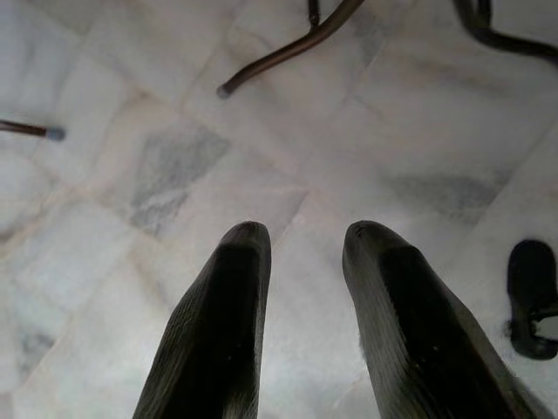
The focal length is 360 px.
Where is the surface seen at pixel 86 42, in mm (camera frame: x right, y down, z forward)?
(-455, -390, 827)

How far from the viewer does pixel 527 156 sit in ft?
2.050

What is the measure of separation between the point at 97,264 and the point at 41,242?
0.513 ft

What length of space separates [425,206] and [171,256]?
503 mm

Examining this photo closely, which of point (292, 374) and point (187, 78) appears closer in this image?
point (292, 374)

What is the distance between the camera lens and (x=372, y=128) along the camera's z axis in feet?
2.189

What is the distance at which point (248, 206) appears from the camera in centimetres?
69.7

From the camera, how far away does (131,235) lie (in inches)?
29.30

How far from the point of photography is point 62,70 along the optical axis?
82.9 cm

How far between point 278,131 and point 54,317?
0.632 m

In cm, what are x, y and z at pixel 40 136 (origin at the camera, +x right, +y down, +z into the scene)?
(-53.6, -16.1, 78.6)

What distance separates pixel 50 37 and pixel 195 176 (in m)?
0.517

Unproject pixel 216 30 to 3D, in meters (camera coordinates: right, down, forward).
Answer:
(-0.141, -0.391, 0.772)

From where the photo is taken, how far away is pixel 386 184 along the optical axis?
65.6 cm

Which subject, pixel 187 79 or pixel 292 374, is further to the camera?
pixel 187 79

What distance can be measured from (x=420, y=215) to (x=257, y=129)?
0.349 metres

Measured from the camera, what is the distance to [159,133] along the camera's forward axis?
0.755m

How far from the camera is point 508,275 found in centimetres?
61.3

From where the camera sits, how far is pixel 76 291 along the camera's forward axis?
0.767 m

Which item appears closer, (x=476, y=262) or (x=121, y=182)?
(x=476, y=262)

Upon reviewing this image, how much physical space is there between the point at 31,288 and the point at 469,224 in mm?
920
